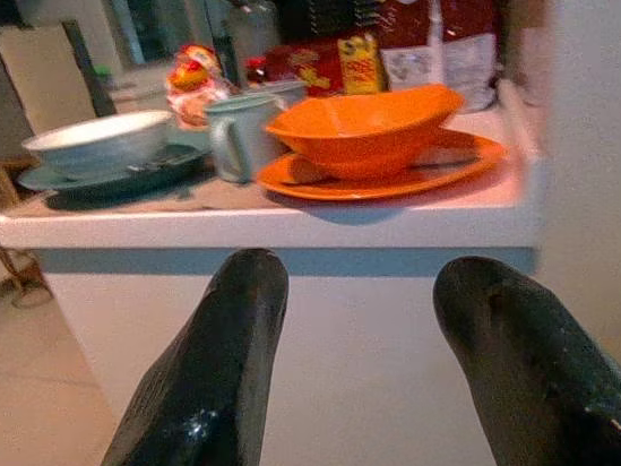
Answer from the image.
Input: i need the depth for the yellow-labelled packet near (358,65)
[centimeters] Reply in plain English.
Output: Maybe 65.1cm.
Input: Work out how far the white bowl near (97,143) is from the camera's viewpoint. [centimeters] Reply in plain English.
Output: That's 46.6cm.
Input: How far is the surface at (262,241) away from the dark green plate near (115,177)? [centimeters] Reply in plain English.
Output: I'd say 18.0cm.
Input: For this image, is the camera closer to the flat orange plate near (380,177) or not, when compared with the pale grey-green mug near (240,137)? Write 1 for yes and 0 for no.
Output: 1
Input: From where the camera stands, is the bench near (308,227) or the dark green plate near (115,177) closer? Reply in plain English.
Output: Going with the bench.
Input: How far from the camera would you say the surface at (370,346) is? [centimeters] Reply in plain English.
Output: 42.9cm, roughly.
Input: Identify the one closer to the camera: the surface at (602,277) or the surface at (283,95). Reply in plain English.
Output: The surface at (602,277) is closest.
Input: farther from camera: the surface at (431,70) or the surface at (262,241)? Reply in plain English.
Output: The surface at (431,70) sits farther back.
